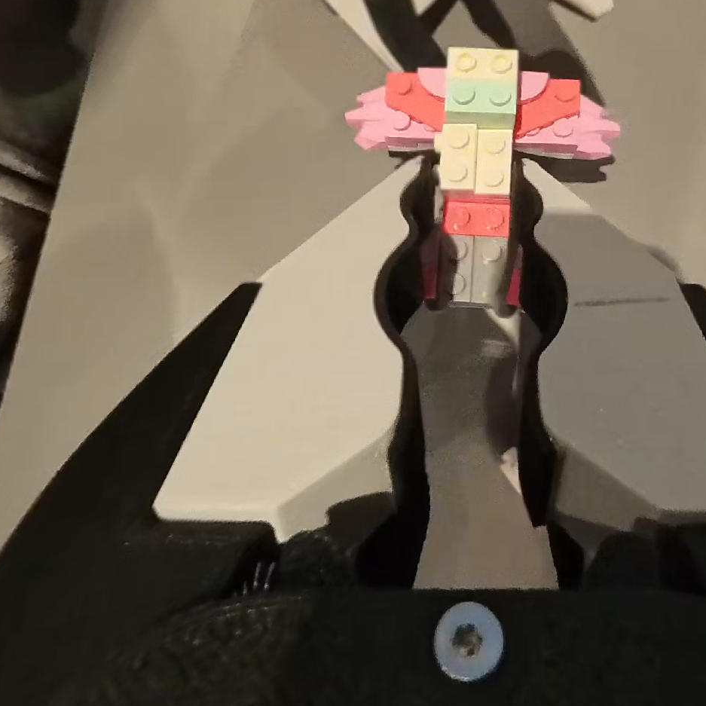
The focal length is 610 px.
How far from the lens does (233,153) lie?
20.4cm

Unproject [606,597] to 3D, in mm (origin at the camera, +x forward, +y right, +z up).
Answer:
(55, 23, -21)

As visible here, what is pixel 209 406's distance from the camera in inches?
3.31

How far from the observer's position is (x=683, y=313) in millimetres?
82

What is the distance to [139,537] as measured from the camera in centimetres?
7.3

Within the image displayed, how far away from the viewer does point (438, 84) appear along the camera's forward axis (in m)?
0.134

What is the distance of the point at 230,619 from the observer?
61 millimetres

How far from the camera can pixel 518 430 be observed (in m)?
0.178

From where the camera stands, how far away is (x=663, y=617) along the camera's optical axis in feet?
0.175

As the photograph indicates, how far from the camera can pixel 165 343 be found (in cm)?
20.8
